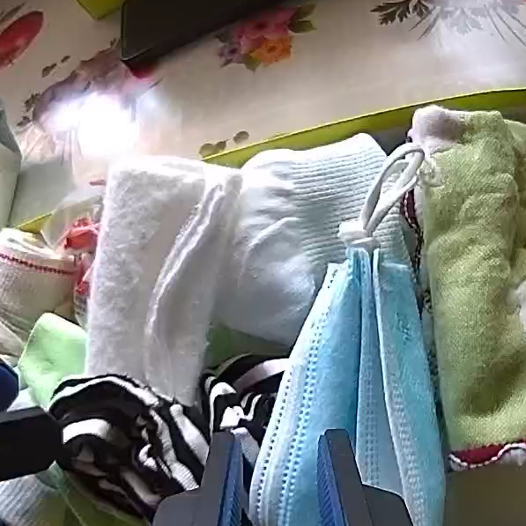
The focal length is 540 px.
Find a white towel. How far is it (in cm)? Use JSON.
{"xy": [169, 212], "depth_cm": 17.6}
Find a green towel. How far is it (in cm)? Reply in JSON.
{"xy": [517, 351], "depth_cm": 13.8}
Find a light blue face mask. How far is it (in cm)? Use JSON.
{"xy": [355, 375], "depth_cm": 14.2}
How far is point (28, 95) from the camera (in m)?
0.34
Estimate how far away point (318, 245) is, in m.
0.18
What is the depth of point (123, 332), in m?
0.18
